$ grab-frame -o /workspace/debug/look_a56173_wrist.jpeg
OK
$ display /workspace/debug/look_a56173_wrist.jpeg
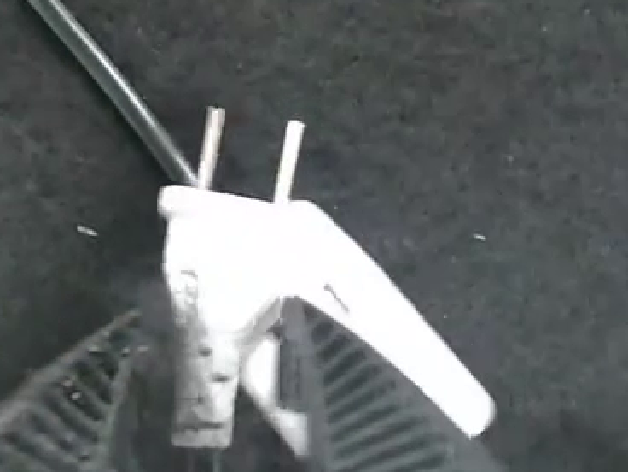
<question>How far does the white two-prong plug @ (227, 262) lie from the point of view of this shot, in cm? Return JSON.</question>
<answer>{"estimate_cm": 13}</answer>
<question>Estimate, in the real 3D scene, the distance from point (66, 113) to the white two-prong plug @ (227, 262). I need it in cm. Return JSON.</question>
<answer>{"estimate_cm": 5}</answer>
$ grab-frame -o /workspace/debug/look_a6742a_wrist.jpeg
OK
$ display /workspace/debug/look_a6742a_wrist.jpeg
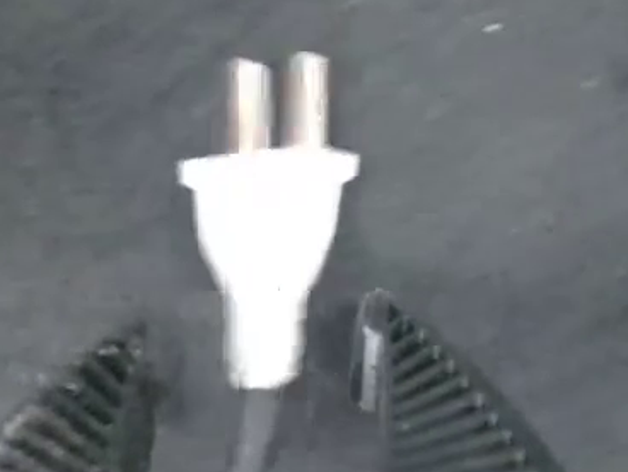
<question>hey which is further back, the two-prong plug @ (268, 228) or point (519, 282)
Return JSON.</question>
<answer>{"estimate": "point (519, 282)"}</answer>
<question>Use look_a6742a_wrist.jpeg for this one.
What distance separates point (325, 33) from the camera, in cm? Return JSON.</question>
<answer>{"estimate_cm": 12}</answer>
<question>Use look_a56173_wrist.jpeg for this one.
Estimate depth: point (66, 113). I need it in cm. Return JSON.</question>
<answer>{"estimate_cm": 14}</answer>
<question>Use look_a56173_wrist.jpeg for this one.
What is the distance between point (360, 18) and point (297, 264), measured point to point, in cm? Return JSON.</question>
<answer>{"estimate_cm": 5}</answer>
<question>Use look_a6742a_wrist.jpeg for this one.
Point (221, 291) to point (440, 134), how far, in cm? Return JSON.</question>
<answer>{"estimate_cm": 5}</answer>
